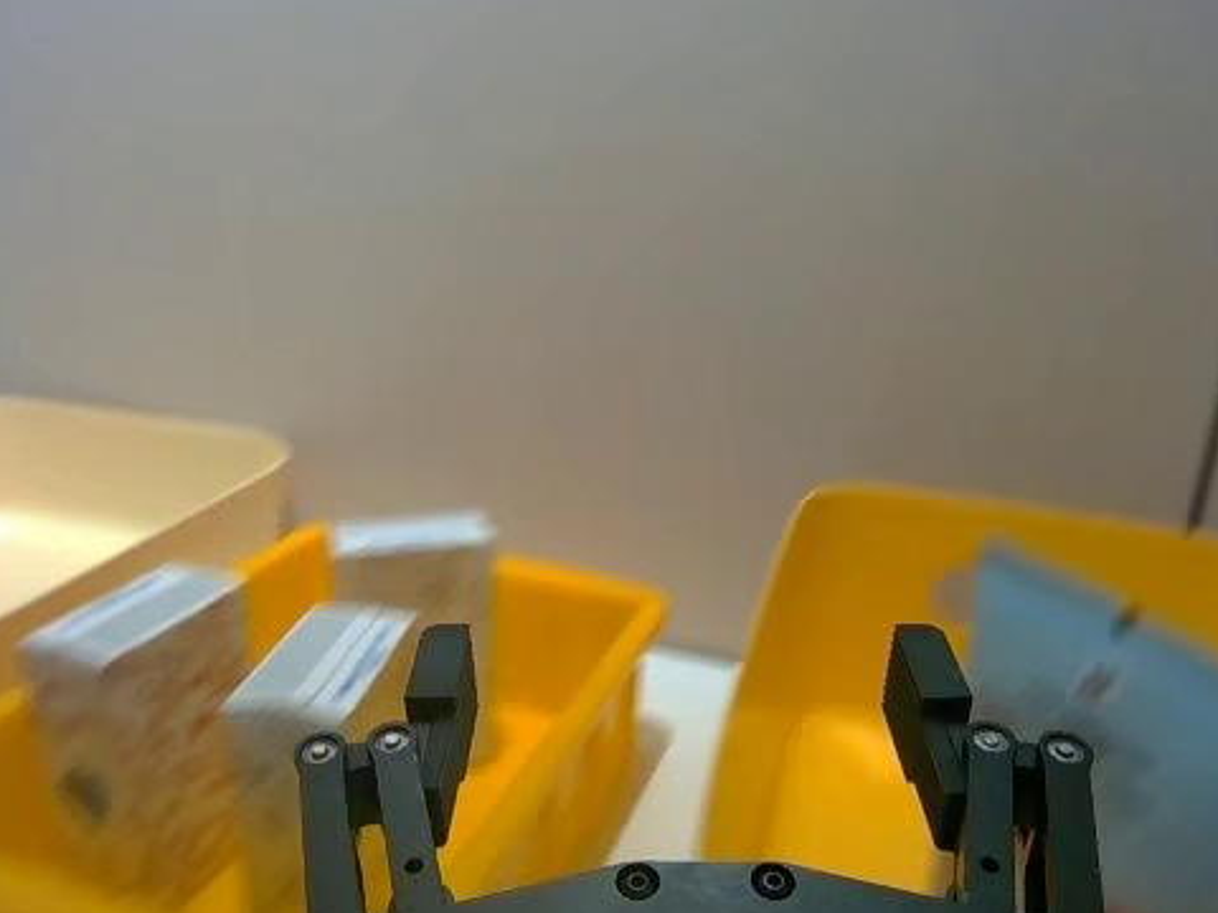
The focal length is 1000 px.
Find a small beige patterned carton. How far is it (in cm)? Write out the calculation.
Pixel: (130, 675)
Opposite edges: (133, 582), (133, 888)
Span in the image = 888 - 582 = 306 px
Actual span ≈ 9.6 cm
Distance from the camera = focal length * actual span / span in the image = 1000 * 9.6 / 306 = 31.4 cm
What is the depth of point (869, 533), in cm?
43.8
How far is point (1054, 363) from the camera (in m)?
0.438
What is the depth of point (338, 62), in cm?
49.4
